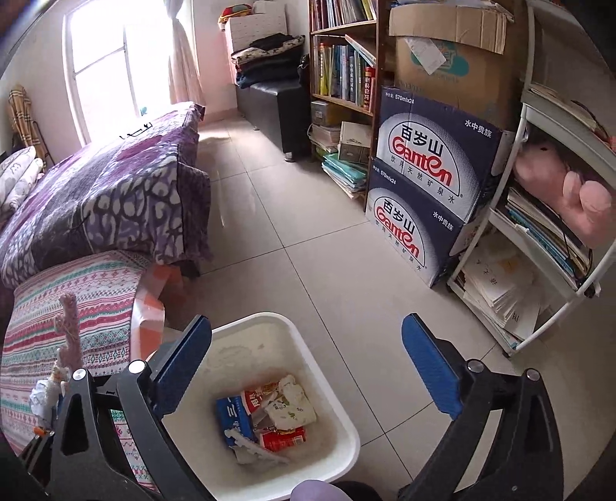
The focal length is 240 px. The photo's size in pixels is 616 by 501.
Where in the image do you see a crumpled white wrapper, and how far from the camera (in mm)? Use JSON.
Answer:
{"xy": [289, 412], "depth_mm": 367}

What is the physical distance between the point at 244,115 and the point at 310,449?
228.0cm

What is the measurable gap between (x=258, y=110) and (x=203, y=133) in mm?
797

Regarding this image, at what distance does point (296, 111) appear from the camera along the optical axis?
96.9 cm

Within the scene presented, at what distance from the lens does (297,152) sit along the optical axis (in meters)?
1.143

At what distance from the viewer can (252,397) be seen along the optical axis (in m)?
0.395

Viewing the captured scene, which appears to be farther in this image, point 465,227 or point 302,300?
point 302,300

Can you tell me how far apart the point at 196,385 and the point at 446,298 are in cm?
65.5

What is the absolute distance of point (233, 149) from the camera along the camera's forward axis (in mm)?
1376

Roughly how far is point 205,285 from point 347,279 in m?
0.416

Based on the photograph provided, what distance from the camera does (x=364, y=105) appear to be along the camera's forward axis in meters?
0.644

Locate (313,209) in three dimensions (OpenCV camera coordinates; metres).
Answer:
(0.021, -0.160, 0.890)

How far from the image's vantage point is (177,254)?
0.497 m

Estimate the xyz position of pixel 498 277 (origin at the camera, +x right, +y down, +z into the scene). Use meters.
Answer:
(0.506, 0.068, 0.478)

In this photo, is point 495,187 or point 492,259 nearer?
point 495,187

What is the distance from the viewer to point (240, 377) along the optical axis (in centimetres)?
37.3

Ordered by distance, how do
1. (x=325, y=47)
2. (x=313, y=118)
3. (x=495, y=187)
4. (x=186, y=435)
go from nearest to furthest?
(x=186, y=435)
(x=495, y=187)
(x=325, y=47)
(x=313, y=118)

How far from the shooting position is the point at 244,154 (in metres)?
1.302
